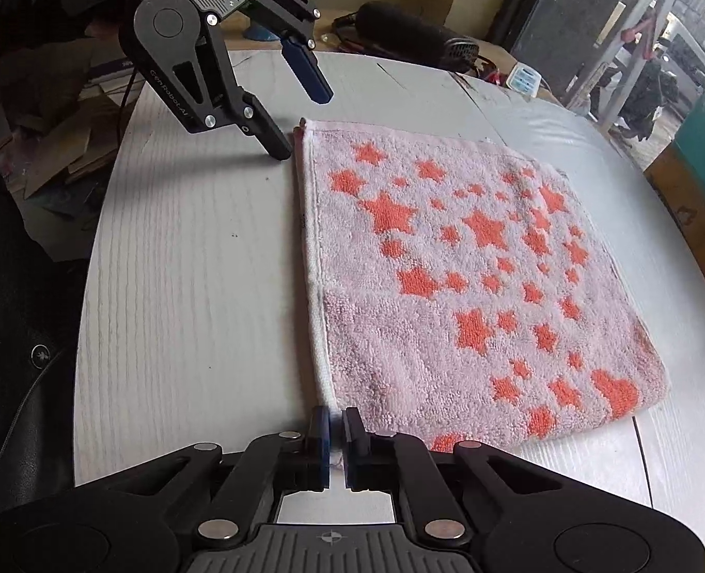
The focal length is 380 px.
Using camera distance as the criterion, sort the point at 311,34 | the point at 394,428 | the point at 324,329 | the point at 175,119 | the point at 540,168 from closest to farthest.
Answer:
the point at 394,428 → the point at 324,329 → the point at 311,34 → the point at 175,119 → the point at 540,168

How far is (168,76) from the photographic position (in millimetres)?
156

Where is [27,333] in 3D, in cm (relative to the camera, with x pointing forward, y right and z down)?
(16.2, -18.6, 2.1)

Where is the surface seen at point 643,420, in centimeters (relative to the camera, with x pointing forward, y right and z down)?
(21.2, 21.7, 9.1)

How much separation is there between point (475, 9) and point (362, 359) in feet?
2.82

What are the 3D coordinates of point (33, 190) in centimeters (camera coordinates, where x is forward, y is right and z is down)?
(53.1, -59.8, -20.3)

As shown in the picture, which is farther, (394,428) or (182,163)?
(182,163)

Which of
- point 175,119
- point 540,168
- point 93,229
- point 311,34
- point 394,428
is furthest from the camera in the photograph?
point 93,229

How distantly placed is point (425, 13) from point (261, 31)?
1.650 ft

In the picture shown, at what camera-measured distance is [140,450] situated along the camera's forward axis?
0.14 meters

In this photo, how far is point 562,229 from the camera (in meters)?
0.28

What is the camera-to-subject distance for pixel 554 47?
72.9 cm

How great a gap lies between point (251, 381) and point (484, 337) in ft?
0.41

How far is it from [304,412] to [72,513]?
125 millimetres

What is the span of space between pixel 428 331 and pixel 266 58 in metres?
0.32

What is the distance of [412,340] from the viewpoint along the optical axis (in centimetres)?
18.9

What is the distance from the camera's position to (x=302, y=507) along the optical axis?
14.3cm

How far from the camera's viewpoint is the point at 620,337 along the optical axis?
0.23 meters

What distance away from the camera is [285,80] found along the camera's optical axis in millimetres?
316

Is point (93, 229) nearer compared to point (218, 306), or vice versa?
point (218, 306)

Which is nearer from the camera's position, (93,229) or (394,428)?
(394,428)

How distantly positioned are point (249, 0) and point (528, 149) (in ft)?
0.97

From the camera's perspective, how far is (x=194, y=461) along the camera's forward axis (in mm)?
74
